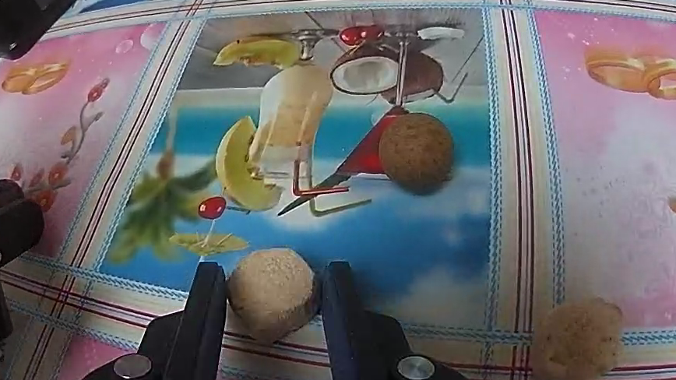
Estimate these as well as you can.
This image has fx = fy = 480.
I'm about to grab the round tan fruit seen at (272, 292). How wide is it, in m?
0.02 m

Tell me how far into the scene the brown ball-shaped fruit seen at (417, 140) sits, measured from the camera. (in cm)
13 cm

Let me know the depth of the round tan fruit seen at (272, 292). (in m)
0.12 m

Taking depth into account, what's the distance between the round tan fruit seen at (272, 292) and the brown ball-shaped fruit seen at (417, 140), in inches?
2 in

